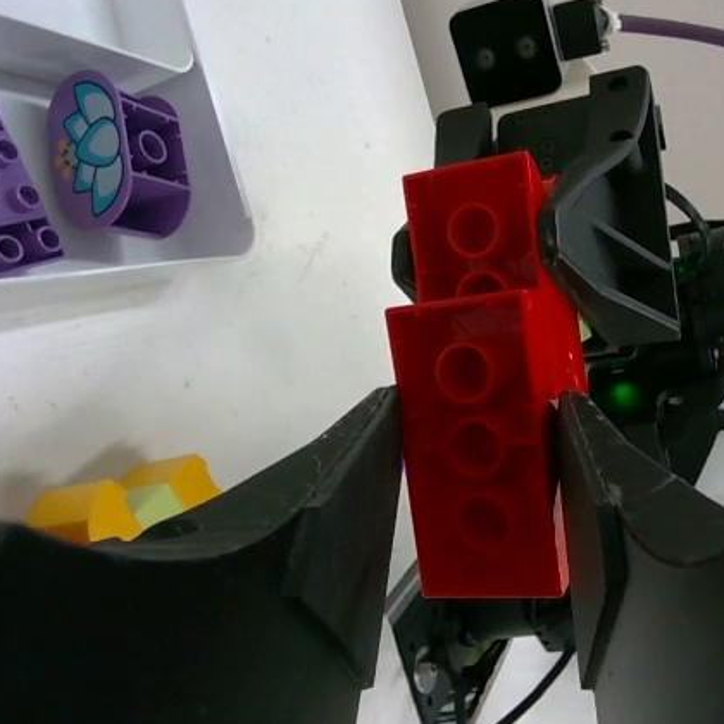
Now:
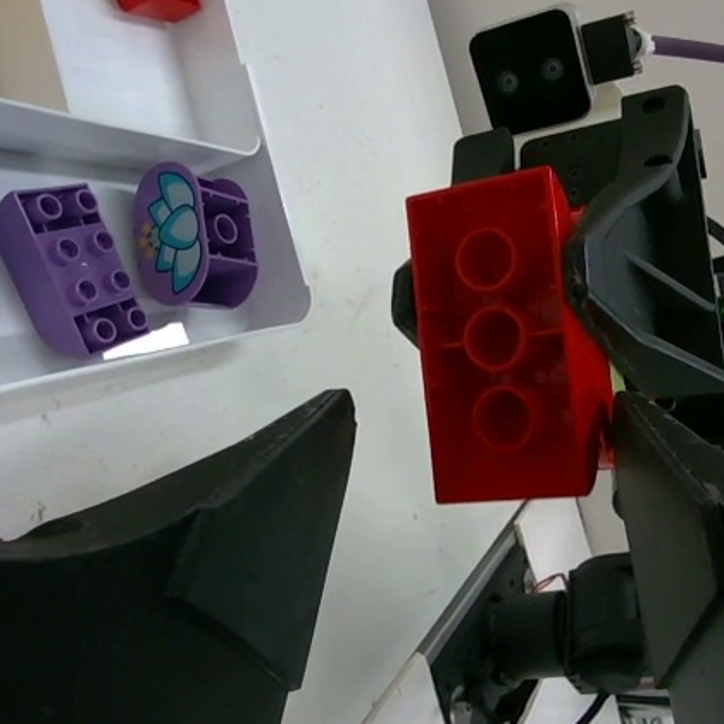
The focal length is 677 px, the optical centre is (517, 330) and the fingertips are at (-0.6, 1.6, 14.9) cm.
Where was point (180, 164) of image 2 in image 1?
[98, 73]
